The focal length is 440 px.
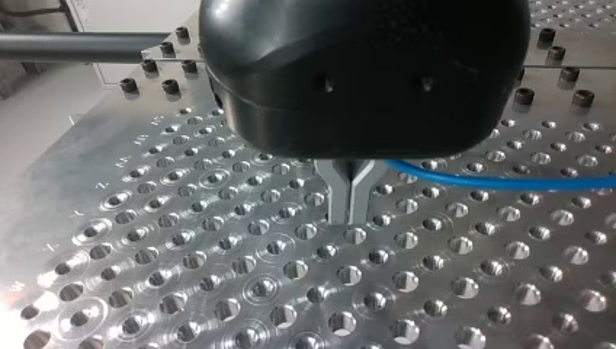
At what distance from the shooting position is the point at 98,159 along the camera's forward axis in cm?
22.9

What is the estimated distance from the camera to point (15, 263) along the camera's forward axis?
0.18 m

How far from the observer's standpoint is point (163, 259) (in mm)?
172

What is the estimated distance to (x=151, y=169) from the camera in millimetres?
219

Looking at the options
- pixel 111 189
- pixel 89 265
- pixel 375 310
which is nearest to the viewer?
pixel 375 310

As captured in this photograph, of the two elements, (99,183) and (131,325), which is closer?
(131,325)

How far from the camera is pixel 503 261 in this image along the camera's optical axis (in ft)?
0.53

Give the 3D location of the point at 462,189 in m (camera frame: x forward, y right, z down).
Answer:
(0.193, 0.066, 0.002)

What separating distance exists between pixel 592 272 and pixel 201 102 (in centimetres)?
21.7

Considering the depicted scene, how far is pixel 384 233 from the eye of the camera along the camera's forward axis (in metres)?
0.17

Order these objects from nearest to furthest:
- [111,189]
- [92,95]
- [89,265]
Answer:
[89,265] < [111,189] < [92,95]

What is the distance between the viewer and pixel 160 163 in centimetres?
22.3

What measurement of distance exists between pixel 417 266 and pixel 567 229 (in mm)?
62

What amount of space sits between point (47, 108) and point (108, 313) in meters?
1.92

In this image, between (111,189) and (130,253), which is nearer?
(130,253)

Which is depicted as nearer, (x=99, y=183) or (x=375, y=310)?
(x=375, y=310)

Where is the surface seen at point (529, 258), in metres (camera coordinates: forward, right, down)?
(0.161, 0.079, 0.027)

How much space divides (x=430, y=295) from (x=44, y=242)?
0.512 ft

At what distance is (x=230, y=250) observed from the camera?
17.4 cm

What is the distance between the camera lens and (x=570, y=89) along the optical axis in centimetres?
25.4

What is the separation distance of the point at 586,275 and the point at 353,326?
8.3 centimetres

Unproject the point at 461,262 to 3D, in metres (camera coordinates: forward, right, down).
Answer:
(0.161, 0.055, 0.028)

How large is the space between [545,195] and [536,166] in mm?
20
